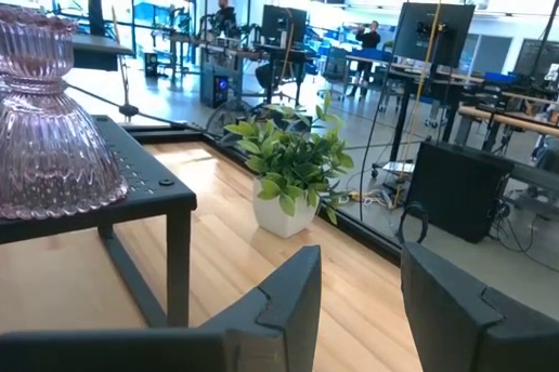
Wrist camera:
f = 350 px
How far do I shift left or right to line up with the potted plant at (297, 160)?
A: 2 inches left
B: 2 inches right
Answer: A: 2 inches left
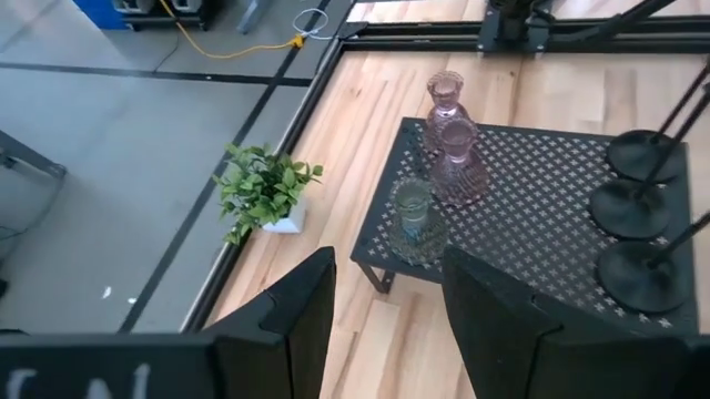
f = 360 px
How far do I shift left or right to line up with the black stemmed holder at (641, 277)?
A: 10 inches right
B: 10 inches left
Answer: A: 10 inches right
